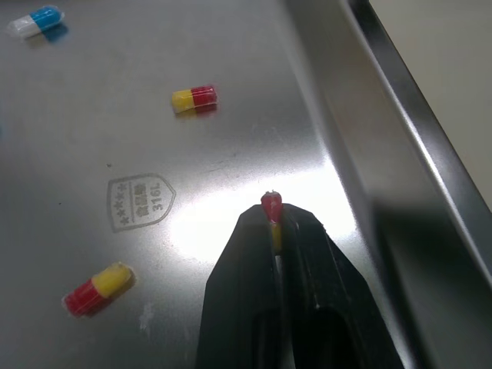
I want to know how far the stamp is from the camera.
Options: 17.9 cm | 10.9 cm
10.9 cm
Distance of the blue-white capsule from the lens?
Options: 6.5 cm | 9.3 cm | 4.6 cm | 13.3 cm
13.3 cm
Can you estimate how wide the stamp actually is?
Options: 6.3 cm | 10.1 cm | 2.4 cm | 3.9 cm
2.4 cm
